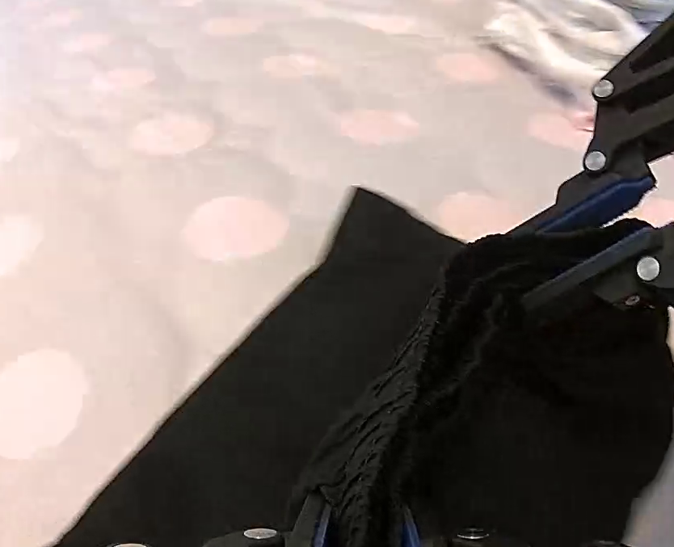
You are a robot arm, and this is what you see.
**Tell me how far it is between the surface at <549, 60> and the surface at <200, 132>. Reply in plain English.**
That's roughly 36.4 cm.

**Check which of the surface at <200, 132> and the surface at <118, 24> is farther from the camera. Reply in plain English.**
The surface at <118, 24> is further away.

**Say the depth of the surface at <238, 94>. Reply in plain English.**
About 56.4 cm.

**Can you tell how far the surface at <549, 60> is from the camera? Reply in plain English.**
The camera is 58.6 cm from the surface at <549, 60>.

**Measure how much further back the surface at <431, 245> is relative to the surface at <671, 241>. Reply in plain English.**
21.8 cm farther.

